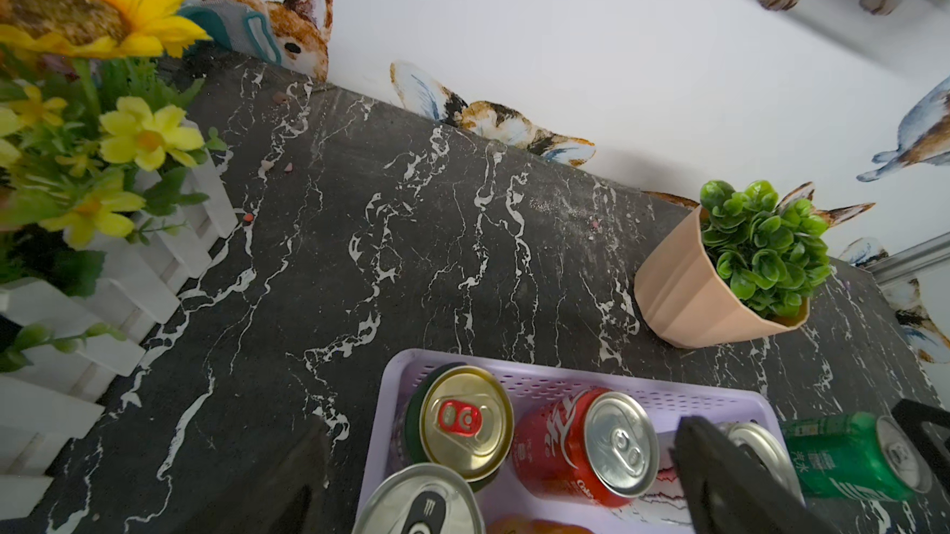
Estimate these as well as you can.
Which way is the white planter from the fingertips, left or right, and how far? Give it in m.

My estimate is 0.236 metres to the left.

For the fingers to point straight at the silver can seen at 419,520, how much horizontal and vertical travel is needed? Give it in m.

Slide 0.038 metres to the left and 0.085 metres down.

Depth estimate for the silver can seen at 419,520, please. Give it in m.

Looks like 0.155 metres.

Approach-axis distance from fingertips to the white planter, please. Give it in m.

About 0.142 metres, forward only.

